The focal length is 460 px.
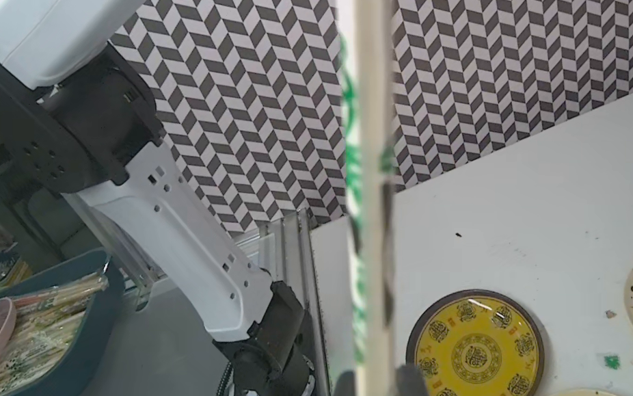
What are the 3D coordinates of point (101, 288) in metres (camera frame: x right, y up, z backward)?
(-0.311, -0.120, -0.724)

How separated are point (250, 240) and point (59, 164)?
46.7cm

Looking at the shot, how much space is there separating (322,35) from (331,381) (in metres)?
0.421

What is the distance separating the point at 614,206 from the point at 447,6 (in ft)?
1.127

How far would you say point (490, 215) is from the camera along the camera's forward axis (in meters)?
0.657

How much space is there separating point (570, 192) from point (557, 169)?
5.2cm

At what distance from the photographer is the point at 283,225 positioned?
78.1cm

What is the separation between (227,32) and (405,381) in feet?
1.982

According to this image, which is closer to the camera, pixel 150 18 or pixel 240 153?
pixel 150 18

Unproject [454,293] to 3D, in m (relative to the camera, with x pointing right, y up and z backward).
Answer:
(0.174, -0.108, -0.574)

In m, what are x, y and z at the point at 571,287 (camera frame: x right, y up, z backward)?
(0.303, -0.097, -0.537)

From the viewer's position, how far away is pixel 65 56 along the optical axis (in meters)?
0.286

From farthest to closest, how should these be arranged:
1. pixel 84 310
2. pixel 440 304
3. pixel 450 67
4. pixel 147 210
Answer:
1. pixel 84 310
2. pixel 450 67
3. pixel 440 304
4. pixel 147 210

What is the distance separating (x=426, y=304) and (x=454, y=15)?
0.382 metres

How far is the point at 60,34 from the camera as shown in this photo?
0.275 meters

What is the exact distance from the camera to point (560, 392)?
46.7 centimetres

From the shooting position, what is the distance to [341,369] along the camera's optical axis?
0.573 metres

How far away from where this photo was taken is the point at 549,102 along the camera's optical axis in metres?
0.734

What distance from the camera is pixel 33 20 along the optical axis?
275 mm

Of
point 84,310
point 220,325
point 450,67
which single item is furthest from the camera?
point 84,310

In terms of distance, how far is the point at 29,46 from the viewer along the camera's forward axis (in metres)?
0.288

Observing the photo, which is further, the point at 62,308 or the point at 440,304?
the point at 62,308

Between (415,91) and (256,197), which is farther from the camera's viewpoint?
(256,197)
